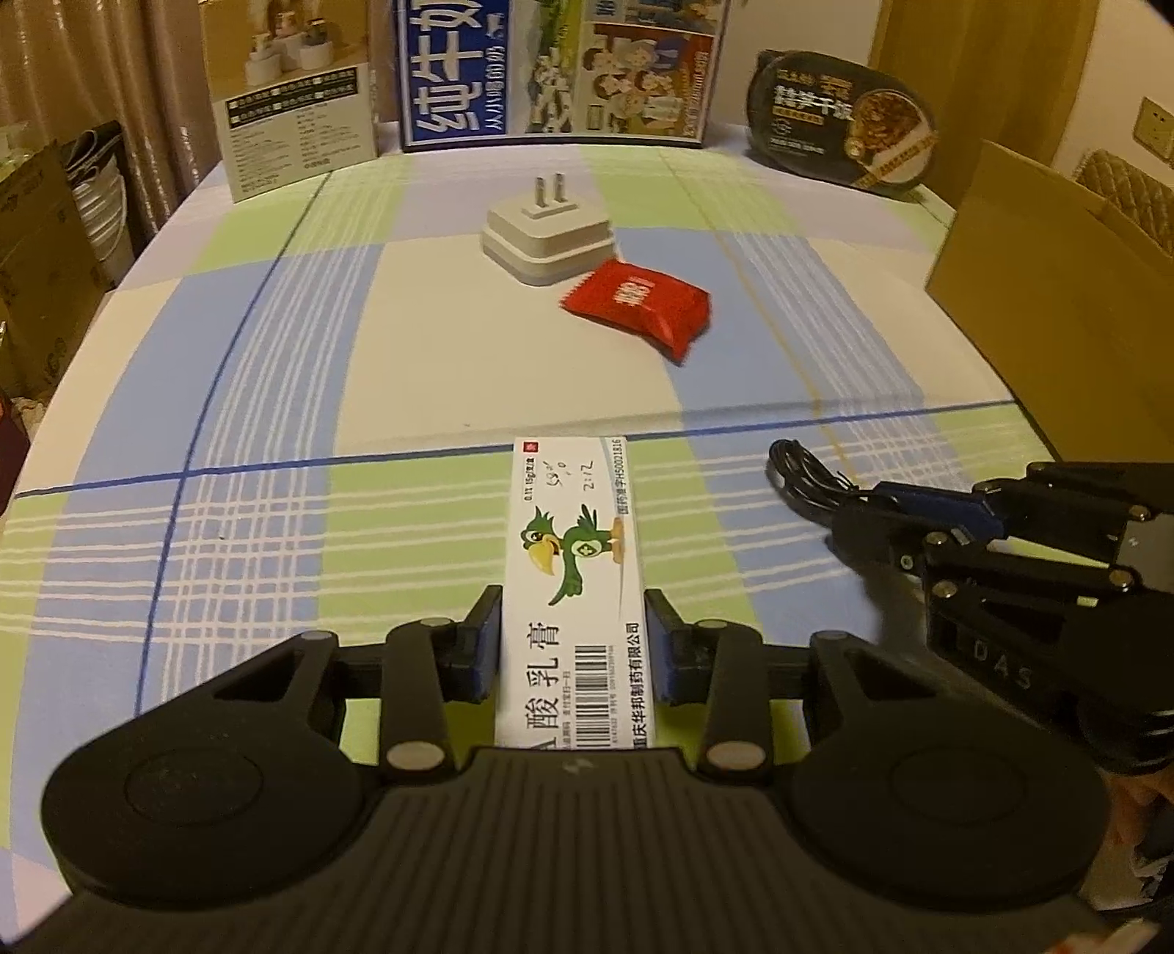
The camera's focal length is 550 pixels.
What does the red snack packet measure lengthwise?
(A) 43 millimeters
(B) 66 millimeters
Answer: (B)
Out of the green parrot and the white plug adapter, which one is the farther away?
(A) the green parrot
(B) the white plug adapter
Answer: (B)
